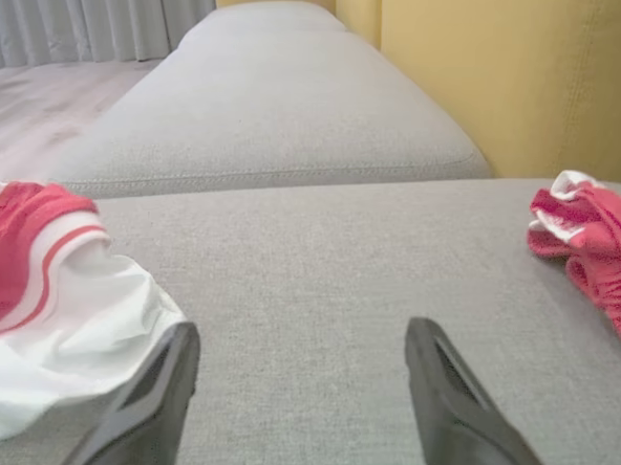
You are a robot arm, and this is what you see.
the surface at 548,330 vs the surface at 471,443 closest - The surface at 471,443.
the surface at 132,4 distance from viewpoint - 3.456 metres.
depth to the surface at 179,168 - 0.617 metres.
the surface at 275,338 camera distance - 0.246 metres.
